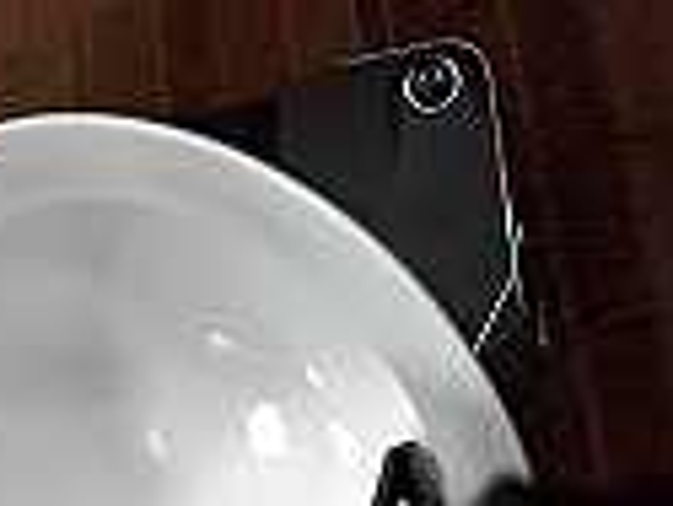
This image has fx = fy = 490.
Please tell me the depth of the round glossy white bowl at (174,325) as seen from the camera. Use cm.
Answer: 16.3 centimeters
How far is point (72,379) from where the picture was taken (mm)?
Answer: 166 millimeters
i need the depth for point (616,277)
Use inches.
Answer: 24.6 inches
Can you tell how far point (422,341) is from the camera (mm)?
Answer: 112 millimeters
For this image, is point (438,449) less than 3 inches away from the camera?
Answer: No
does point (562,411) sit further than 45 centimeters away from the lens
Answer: Yes
